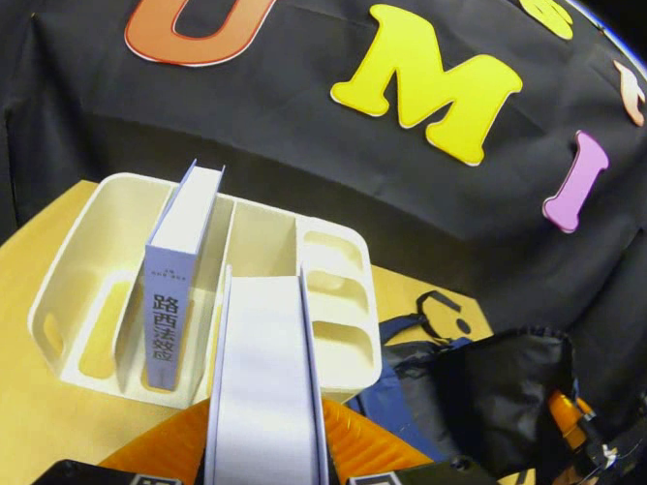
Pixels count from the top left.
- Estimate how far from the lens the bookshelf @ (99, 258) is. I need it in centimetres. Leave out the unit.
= 32.1
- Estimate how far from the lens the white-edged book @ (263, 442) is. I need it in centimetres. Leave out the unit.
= 8.6
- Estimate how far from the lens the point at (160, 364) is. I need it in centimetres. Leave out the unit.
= 24.7
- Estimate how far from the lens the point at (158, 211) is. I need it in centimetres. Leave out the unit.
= 34.4
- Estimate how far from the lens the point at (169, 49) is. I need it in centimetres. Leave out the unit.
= 41.9
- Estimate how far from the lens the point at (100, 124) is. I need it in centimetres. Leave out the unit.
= 47.2
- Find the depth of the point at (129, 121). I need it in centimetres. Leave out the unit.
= 48.5
